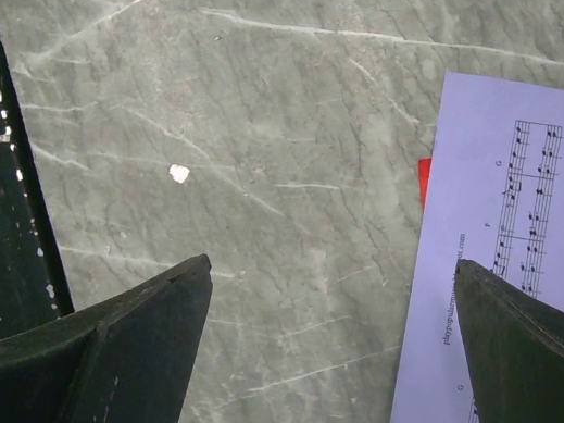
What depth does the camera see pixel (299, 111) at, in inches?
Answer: 9.2
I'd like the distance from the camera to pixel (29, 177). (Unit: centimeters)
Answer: 26.0
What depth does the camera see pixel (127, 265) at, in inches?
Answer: 10.0
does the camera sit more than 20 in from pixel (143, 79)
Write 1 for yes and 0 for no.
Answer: 0
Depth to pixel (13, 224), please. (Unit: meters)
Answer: 0.263
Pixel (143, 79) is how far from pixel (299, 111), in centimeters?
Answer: 8.0
